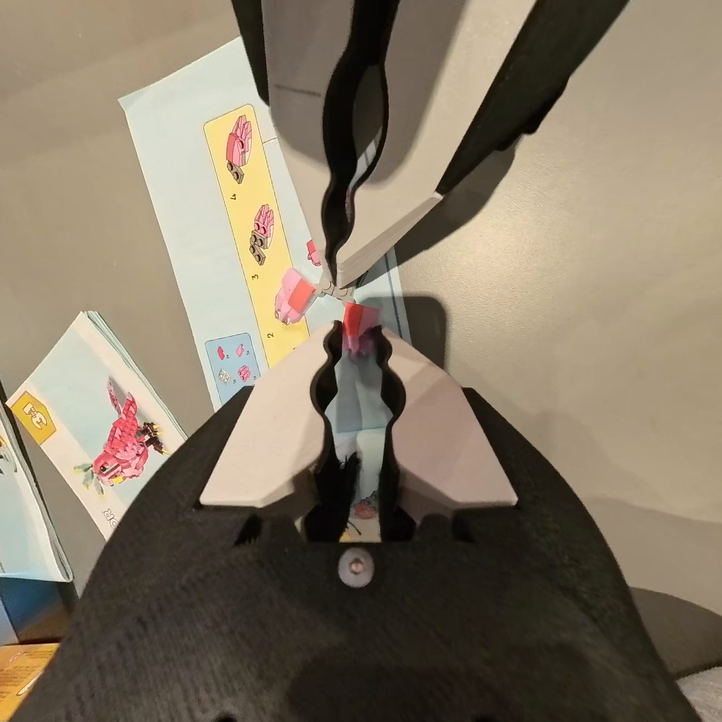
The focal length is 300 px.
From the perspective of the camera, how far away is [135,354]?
0.642ft

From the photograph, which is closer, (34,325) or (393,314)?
(393,314)

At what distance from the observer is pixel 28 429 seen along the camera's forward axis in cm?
23.4

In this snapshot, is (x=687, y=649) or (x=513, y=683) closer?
(x=513, y=683)

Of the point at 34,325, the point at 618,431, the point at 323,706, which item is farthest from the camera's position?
the point at 34,325

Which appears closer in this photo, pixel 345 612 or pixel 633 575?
pixel 345 612

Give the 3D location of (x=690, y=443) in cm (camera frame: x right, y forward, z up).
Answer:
(14.6, 13.4, -3.7)

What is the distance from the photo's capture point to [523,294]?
13.7cm

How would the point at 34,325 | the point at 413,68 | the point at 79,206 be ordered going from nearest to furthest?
1. the point at 413,68
2. the point at 79,206
3. the point at 34,325

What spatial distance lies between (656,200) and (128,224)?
0.26 m

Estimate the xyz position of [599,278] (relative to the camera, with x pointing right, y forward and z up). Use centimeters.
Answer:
(10.1, 12.9, 3.5)

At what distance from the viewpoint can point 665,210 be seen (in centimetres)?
11.9

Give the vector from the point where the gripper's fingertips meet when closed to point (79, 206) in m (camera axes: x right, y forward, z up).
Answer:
(-0.168, 0.028, 0.077)

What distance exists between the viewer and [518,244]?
0.13 meters

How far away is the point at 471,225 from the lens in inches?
5.33

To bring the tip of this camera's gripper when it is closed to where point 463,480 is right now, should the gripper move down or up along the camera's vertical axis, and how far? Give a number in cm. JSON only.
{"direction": "down", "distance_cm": 4.2}

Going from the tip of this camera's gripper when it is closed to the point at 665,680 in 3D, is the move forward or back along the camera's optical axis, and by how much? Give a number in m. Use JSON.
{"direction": "back", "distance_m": 0.110}

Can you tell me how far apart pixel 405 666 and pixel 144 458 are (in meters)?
0.23

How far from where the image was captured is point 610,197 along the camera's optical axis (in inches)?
4.79

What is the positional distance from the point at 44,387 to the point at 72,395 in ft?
0.08

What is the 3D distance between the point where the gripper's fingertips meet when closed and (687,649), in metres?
0.23

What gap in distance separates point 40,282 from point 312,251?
0.19 metres

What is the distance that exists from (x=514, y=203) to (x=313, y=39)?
9.6 centimetres

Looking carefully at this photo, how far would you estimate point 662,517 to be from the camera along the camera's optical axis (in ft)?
0.47

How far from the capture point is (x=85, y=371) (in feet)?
0.68

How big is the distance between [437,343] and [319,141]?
97 mm

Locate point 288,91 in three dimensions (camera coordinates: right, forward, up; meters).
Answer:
(-0.020, 0.084, 0.075)
